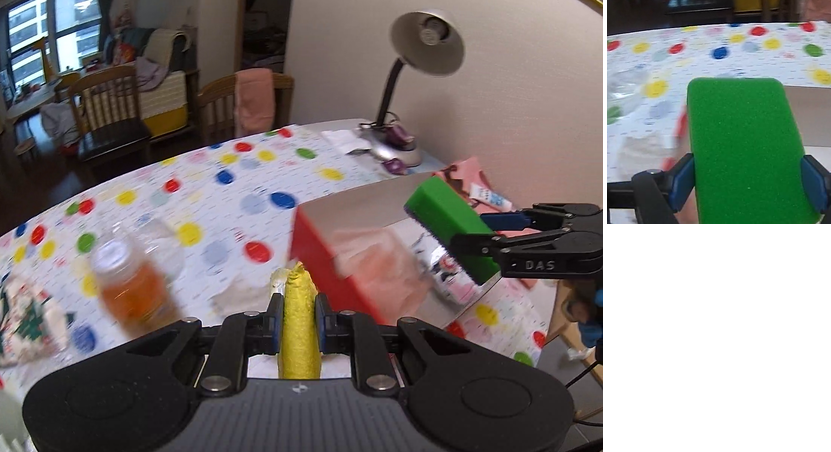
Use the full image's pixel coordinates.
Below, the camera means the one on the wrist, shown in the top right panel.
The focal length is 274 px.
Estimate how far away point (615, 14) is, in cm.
265.4
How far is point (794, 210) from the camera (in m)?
0.13
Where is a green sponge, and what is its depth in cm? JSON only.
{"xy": [749, 154], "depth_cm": 14.2}
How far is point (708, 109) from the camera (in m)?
0.16
